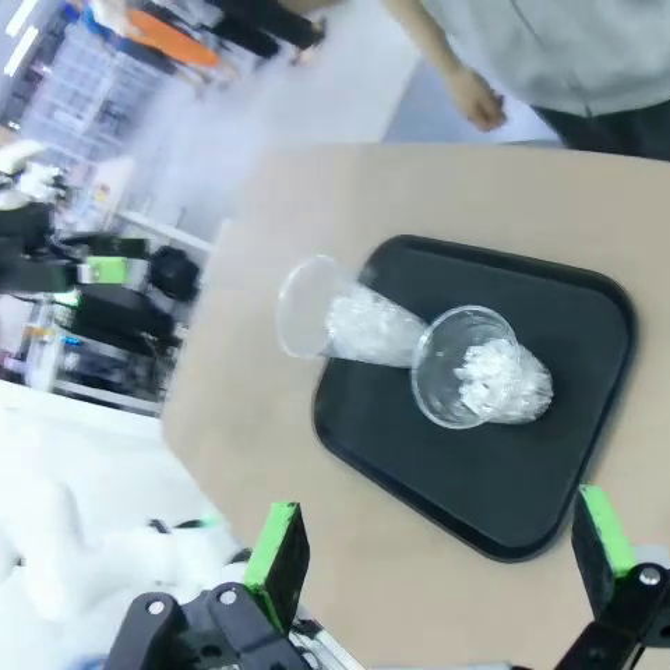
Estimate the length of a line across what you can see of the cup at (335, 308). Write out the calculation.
Physical span ≈ 14.1 cm
Opposite edges: (278, 303), (417, 317)
Apparent span = √((417 - 278)² + (317 - 303)²) = 140 px
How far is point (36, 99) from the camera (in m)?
4.27
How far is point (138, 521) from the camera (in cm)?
176.0
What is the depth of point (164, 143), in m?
4.11
